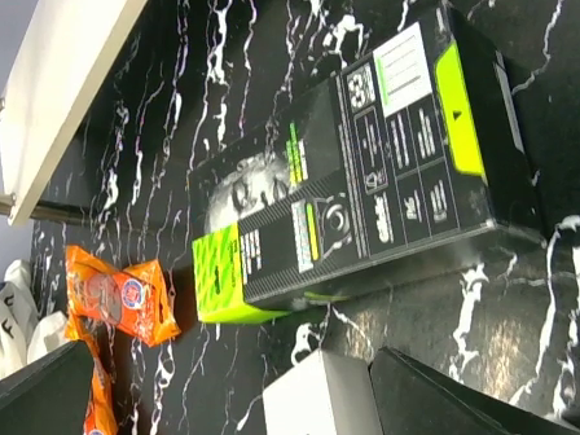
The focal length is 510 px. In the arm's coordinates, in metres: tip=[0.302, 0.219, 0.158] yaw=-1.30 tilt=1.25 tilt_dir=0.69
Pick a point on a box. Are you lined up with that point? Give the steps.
Box: at (387, 180)
Going straight down, the gripper lands at: (465, 364)
Error right in the picture ≈ 0.001 m
Error up in the picture ≈ 0.076 m
Picture right, in the arm's axes = (cos(yaw), sin(yaw)) = (cos(-1.30), sin(-1.30)) = (0.267, -0.964)
Picture up, in the arm's axes = (-sin(yaw), cos(yaw)) = (0.964, 0.267)
Move = error right × picture right + error up × picture up = 0.001 × (0.267, -0.964) + 0.076 × (0.964, 0.267) = (0.074, 0.019) m
Target = tip + move = (0.302, 0.219) + (0.074, 0.019) = (0.376, 0.238) m
Distance to move = √(0.074² + 0.019²) = 0.076 m
Lined up (within 0.02 m)? 0.076 ≥ 0.02, so no
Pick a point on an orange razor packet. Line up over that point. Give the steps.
Orange razor packet: at (126, 298)
Going straight down, the gripper lands at: (465, 364)
Error right in the picture ≈ -0.274 m
Error up in the picture ≈ 0.064 m
Picture right, in the arm's axes = (cos(yaw), sin(yaw)) = (cos(-1.30), sin(-1.30)) = (0.267, -0.964)
Picture up, in the arm's axes = (-sin(yaw), cos(yaw)) = (0.964, 0.267)
Move = error right × picture right + error up × picture up = -0.274 × (0.267, -0.964) + 0.064 × (0.964, 0.267) = (-0.011, 0.281) m
Target = tip + move = (0.302, 0.219) + (-0.011, 0.281) = (0.291, 0.500) m
Distance to move = √((-0.011)² + 0.281²) = 0.281 m
Lined up before the move (within 0.02 m)? 0.281 ≥ 0.02, so no
